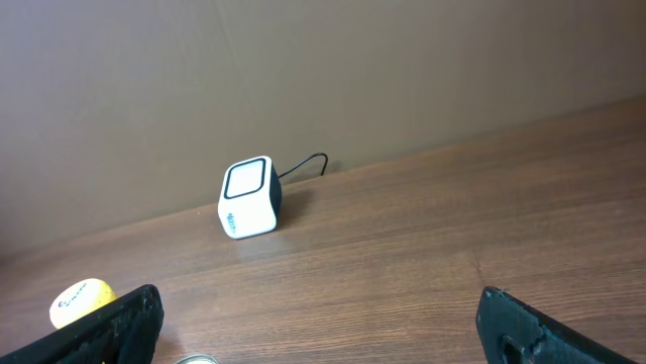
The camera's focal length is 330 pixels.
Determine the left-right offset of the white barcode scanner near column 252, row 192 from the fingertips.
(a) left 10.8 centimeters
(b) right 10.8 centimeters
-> (a)
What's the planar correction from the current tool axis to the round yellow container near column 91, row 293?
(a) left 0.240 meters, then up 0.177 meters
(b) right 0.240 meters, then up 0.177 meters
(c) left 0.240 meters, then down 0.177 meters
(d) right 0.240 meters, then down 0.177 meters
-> (c)
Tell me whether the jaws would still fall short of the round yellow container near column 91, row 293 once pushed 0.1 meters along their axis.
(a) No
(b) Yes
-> (b)
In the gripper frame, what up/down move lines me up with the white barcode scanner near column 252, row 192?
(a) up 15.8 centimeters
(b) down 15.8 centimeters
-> (b)
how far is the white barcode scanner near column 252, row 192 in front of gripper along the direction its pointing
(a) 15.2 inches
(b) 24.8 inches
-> (a)
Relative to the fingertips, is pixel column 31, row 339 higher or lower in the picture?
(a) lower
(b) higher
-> (a)
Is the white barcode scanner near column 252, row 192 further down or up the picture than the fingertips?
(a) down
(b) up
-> (b)
